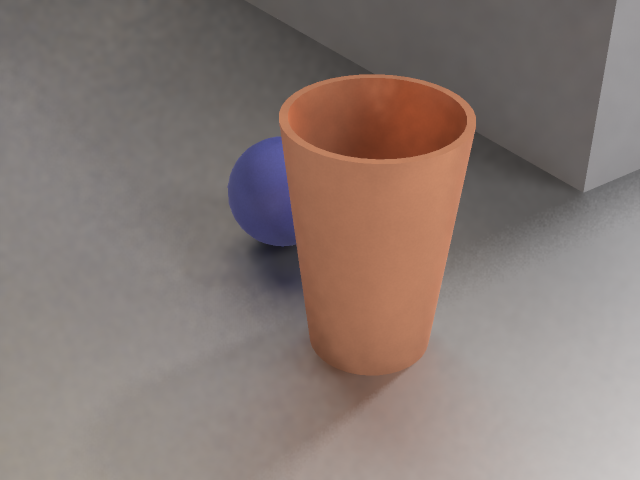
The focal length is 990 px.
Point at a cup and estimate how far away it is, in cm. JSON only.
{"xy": [374, 211], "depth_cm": 31.7}
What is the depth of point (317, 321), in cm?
36.2
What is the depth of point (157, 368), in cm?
37.0
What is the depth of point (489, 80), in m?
0.51
